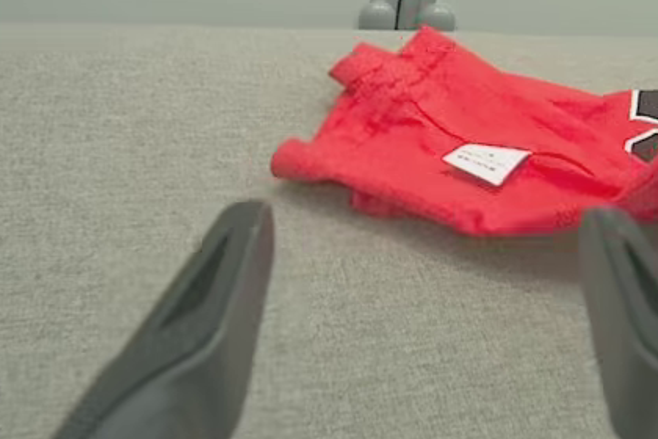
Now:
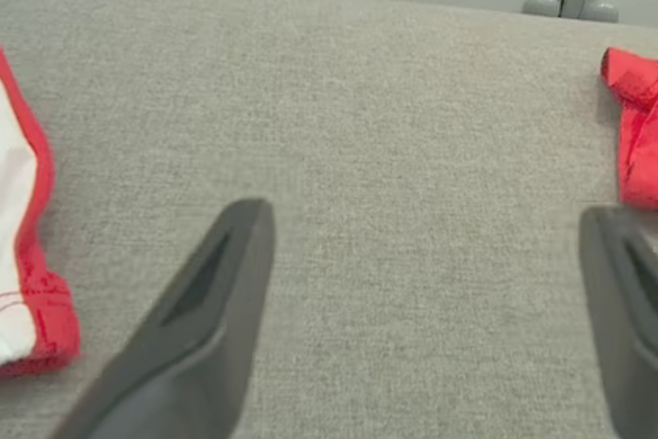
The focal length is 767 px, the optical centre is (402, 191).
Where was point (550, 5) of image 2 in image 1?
[386, 14]
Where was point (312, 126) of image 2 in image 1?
[84, 168]
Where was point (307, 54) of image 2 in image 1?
[88, 91]
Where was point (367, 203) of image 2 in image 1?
[136, 243]
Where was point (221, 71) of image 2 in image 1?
out of view
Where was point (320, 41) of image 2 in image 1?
[104, 76]
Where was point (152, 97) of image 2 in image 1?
out of view
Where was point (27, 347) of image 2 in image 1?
out of view
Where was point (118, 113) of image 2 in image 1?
out of view
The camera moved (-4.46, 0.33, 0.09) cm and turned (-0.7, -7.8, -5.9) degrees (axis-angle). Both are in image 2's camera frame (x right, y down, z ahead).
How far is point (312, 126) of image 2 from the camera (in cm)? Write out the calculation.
Match in image 1: (84, 168)
Lens distortion: small
With the camera's turn undone = (84, 168) rotated by (0.7, 7.8, 5.9) degrees = (204, 134)
Shift in x = 204 - 312 = -108 px
Pixels from centre = 204 - 402 = -198 px
Depth = (focal length × move right - pixels from centre × move ahead) / shift = (767 × (-4.46) - (-198) × 0.09) / (-108) = (-3420.82 - (-17.82)) / (-108) = -3403 / (-108) = 31.5 cm
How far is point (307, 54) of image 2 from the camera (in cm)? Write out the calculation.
Match in image 1: (88, 91)
Lens distortion: small
With the camera's turn undone = (88, 91) rotated by (0.7, 7.8, 5.9) degrees = (215, 61)
Shift in x = 215 - 307 = -92 px
Pixels from centre = 215 - 402 = -187 px
Depth = (focal length × move right - pixels from centre × move ahead) / shift = (767 × (-4.46) - (-187) × 0.09) / (-92) = (-3420.82 - (-16.83)) / (-92) = -3403.99 / (-92) = 37.0 cm
